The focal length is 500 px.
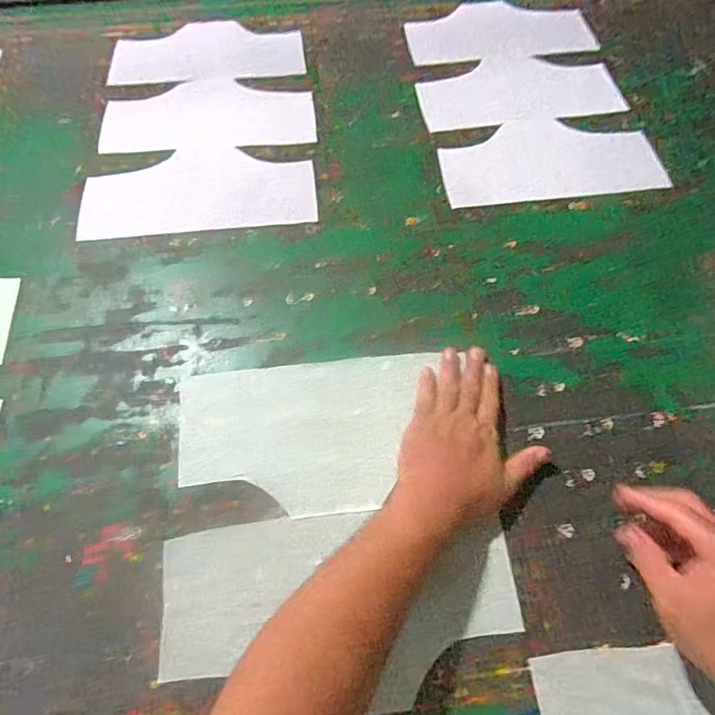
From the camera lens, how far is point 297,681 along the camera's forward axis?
1.047ft

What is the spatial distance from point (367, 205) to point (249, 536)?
1.464 ft

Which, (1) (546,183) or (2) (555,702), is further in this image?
(1) (546,183)

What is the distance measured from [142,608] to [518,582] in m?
0.35

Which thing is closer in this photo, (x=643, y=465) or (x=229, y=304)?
(x=643, y=465)

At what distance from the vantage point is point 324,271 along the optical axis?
2.062ft

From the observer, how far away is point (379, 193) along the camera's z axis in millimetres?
696

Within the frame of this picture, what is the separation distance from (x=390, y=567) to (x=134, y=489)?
0.28 metres

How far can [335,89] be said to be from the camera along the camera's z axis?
30.99 inches

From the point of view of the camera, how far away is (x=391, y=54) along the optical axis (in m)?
0.83

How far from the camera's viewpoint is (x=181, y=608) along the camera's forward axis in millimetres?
459

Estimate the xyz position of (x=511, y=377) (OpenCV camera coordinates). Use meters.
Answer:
(0.173, 0.022, 0.561)

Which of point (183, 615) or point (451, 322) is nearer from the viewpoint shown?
point (183, 615)

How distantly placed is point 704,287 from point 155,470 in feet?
2.22

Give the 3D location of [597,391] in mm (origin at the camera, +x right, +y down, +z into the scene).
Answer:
(269, 38, 560)

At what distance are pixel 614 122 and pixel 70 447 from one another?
853 millimetres

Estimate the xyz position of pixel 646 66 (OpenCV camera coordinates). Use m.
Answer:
(0.485, -0.488, 0.837)

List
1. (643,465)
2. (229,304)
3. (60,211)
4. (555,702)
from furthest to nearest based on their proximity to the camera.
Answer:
(60,211), (229,304), (643,465), (555,702)

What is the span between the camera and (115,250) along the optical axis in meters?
0.65

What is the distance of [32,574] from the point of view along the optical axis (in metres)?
0.47

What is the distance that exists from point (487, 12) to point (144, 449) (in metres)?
0.93

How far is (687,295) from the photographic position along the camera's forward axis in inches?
23.90

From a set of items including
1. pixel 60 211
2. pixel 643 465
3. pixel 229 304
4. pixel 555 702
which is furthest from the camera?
pixel 60 211
